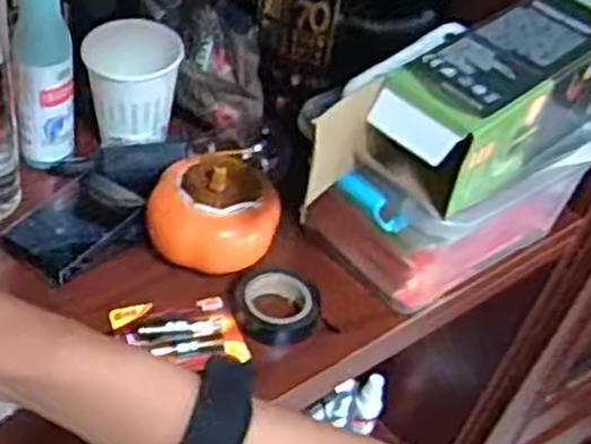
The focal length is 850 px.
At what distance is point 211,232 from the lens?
574 mm

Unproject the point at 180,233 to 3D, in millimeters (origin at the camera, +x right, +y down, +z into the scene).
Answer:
(-79, 8, 576)

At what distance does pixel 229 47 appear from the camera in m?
0.660

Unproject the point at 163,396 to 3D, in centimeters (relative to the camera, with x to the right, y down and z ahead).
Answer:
(-5.2, 6.9, 32.9)

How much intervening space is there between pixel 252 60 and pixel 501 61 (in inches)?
7.42

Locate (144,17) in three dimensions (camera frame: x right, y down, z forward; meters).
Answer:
(-0.124, -0.162, 0.693)

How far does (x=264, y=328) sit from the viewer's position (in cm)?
57.7

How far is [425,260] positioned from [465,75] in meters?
0.123

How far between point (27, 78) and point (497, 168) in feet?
1.072

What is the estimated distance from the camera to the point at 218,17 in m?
0.663

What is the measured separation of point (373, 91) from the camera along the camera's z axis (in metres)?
0.518

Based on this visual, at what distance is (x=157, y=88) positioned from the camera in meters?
0.650

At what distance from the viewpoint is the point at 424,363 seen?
1.005 m

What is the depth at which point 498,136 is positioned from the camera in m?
0.529

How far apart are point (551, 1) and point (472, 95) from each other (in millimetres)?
127

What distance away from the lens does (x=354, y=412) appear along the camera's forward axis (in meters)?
0.971

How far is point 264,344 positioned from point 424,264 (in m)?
0.117

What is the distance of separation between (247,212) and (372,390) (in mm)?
442
